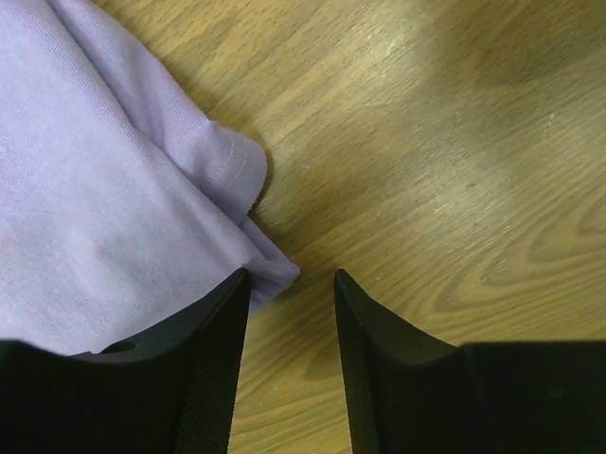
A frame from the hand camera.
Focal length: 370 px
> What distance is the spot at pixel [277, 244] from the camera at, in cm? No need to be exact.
15
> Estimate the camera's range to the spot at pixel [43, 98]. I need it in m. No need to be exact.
0.12
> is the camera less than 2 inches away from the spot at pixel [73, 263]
no
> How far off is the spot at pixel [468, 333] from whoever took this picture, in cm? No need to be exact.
15
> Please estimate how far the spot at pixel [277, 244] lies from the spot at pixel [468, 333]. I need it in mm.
88
